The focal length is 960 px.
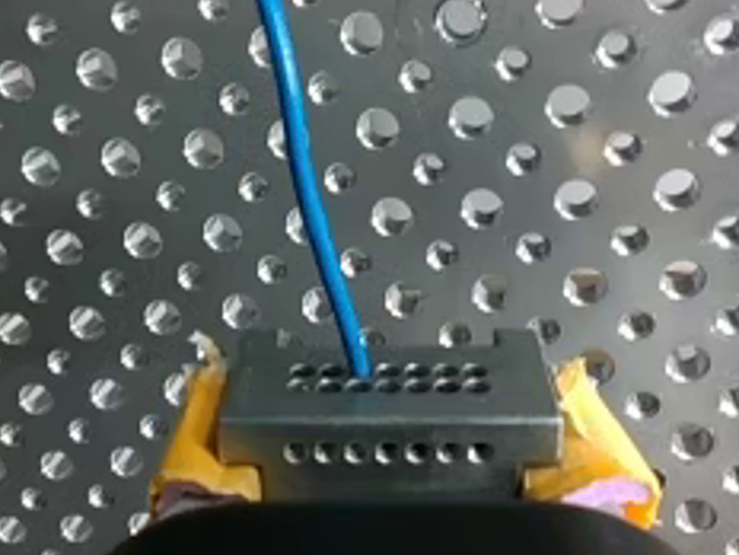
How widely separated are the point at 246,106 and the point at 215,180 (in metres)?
0.019

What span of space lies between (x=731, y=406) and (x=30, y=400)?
0.172 metres

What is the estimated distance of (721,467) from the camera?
0.220 meters

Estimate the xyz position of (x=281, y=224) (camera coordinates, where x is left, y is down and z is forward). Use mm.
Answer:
(20, -12, 216)

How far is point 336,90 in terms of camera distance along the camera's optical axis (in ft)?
0.671

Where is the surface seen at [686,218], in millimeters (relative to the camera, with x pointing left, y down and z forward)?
(-66, -12, 199)

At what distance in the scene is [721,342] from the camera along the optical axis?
0.208 m

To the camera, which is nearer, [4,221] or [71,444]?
[4,221]

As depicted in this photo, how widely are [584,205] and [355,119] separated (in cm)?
5.2

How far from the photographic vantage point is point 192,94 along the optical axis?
208mm

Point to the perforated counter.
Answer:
(724, 177)

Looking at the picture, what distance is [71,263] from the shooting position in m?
0.231

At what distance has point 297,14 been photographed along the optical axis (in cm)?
19.7

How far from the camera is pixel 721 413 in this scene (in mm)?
215

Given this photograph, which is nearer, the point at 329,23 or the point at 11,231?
the point at 329,23

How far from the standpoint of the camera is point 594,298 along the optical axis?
211 millimetres

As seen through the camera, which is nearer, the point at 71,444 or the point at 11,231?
the point at 11,231

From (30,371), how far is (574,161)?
14.5 centimetres
